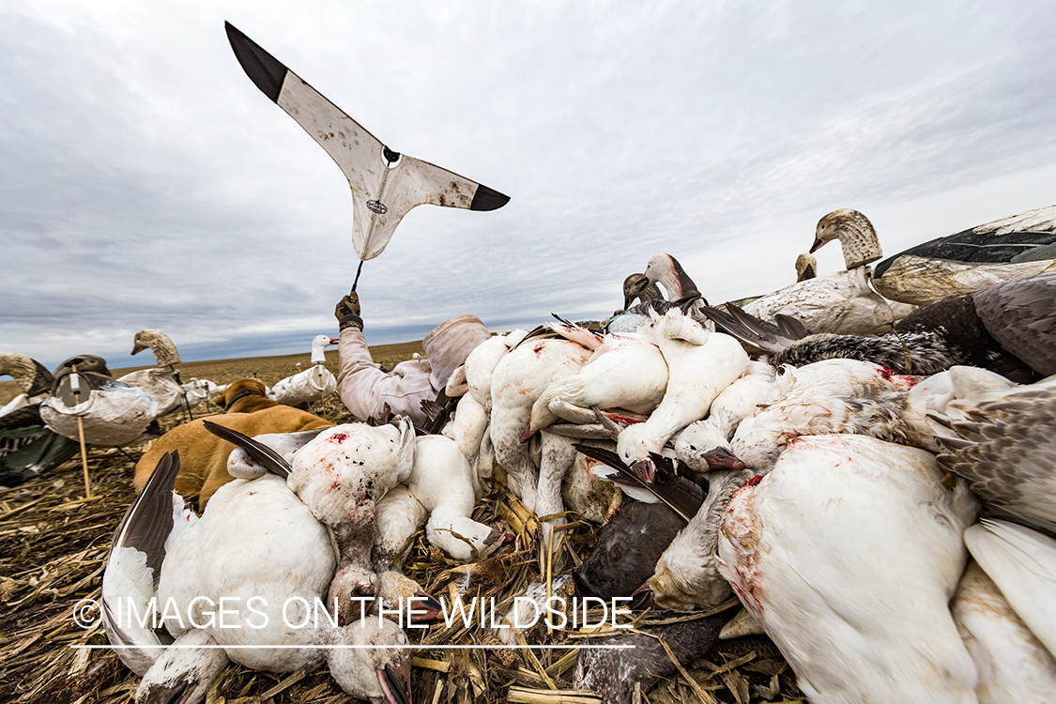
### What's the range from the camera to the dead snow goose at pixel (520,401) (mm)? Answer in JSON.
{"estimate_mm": 1014}

